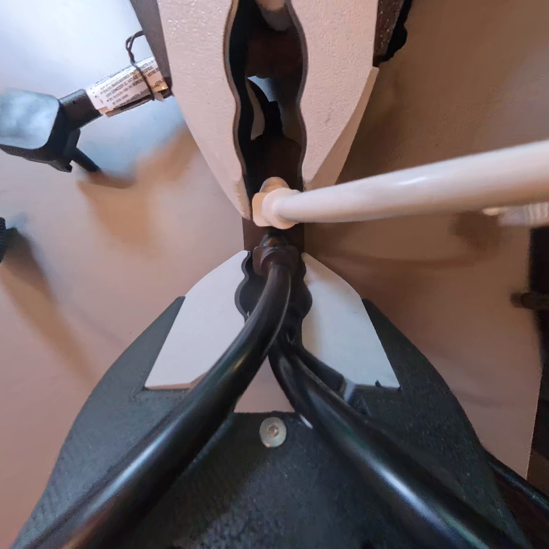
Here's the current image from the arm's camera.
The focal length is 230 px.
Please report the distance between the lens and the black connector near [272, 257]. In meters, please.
Close to 0.102 meters.
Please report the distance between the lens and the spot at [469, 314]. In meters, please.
Close to 0.184 meters.
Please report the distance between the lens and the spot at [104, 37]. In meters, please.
Close to 0.155 meters.
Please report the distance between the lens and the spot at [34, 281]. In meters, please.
Close to 0.169 meters.
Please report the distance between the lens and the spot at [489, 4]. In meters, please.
Close to 0.162 meters.
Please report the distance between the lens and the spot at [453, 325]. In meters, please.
Close to 0.185 meters.
